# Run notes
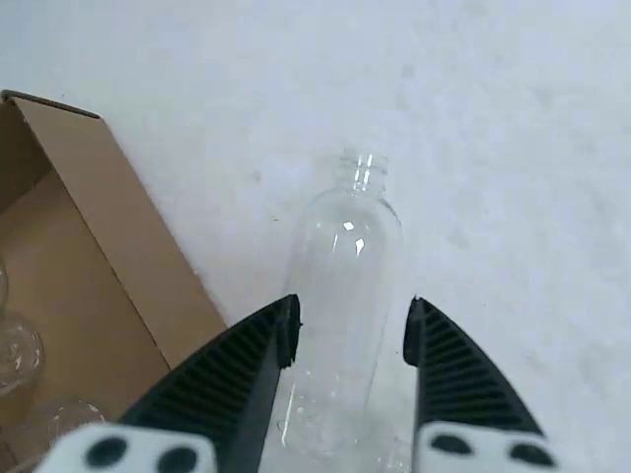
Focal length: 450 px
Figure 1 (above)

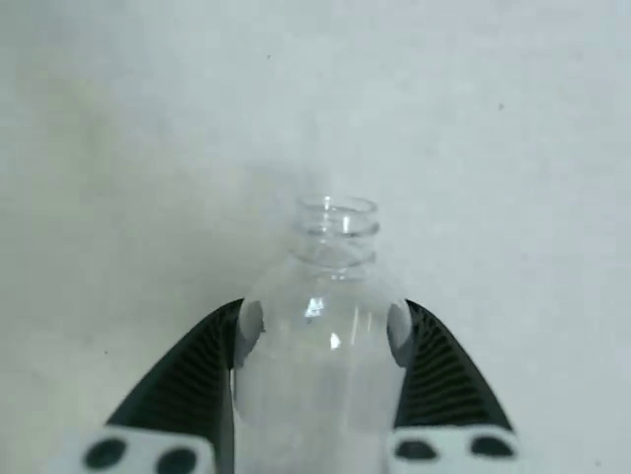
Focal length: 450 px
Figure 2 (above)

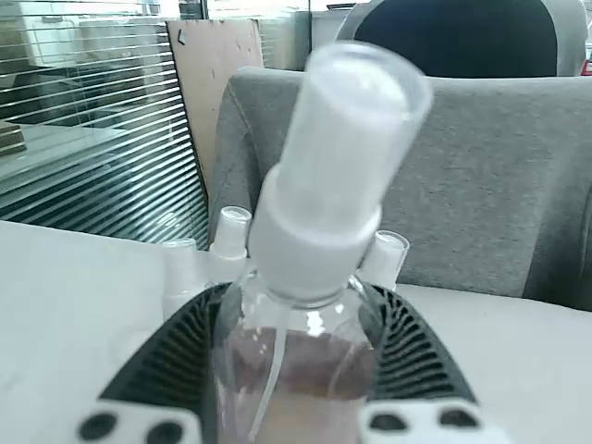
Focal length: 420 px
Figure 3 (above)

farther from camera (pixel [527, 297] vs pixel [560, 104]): Pixel [527, 297]
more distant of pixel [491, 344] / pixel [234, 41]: Pixel [234, 41]
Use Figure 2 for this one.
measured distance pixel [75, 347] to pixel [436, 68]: 0.13m
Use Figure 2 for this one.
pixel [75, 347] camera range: 0.14m
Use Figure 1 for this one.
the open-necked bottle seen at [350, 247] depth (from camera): 0.19m
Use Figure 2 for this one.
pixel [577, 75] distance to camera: 0.11m
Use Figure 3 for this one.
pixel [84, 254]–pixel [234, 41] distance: 0.77m
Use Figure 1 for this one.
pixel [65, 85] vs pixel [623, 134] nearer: Pixel [623, 134]
